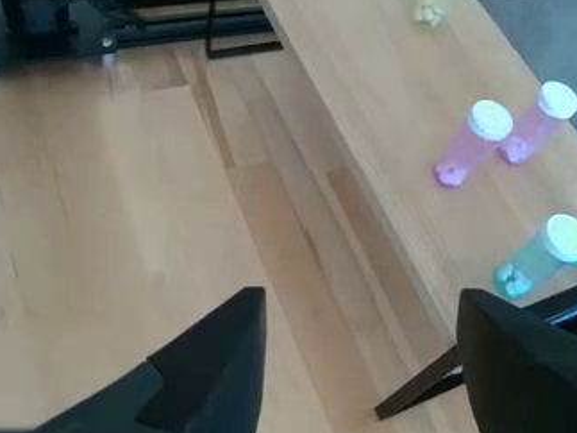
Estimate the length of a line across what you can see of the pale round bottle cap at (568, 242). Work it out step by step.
Real size ~ 2.7 cm
Edges: (568, 215), (568, 262)
Size in the image = 262 - 215 = 47 px
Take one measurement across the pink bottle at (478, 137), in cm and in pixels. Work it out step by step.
Real size ~ 6.4 cm
Edges: (448, 186), (500, 105)
Size in the image = sqrt((500 - 448)**2 + (186 - 105)**2) = 96 px
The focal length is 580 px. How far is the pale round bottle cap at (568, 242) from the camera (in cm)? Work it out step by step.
Distance = focal length * real size / size in the image = 580 * 2.7 / 47 = 33.3 cm
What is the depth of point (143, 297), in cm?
45.6
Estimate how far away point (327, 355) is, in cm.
46.9
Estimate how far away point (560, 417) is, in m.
0.072
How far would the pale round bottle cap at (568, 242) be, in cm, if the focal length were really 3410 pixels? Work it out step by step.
Distance = focal length * real size / size in the image = 3410 * 2.7 / 47 = 195.9 cm
